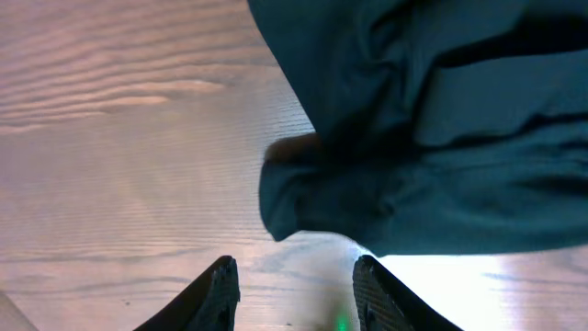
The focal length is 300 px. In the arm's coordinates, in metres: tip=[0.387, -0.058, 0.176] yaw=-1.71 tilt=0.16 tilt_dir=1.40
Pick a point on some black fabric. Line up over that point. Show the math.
Black fabric: at (439, 84)
Going straight down, the gripper lands at: (328, 117)
Gap right in the image ≈ 0.071 m
Gap up in the image ≈ 0.036 m
Image right, in the arm's axes = (cos(yaw), sin(yaw)) = (cos(-1.71), sin(-1.71)) = (-0.139, -0.990)
Image up, in the arm's axes = (-sin(yaw), cos(yaw)) = (0.990, -0.139)
Move = gap right × image right + gap up × image up = 0.071 × (-0.139, -0.990) + 0.036 × (0.990, -0.139) = (0.026, -0.075) m
Goal = tip + move = (0.387, -0.058) + (0.026, -0.075) = (0.413, -0.133) m
Distance to move = √(0.026² + (-0.075)²) = 0.079 m
Already lined up (within 0.02 m)? 0.079 ≥ 0.02, so no
